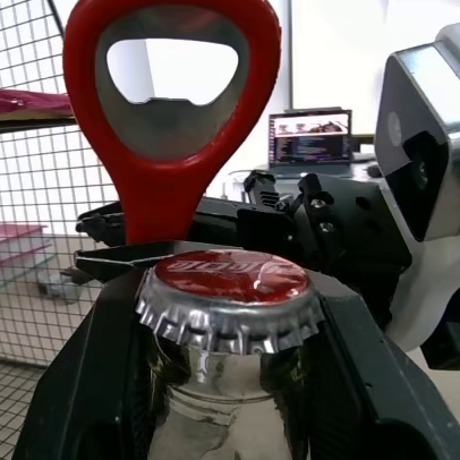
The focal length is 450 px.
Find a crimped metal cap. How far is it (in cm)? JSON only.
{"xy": [233, 300], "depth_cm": 6.5}
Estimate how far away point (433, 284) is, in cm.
12.7
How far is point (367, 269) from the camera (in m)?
0.131
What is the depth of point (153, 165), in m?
0.088
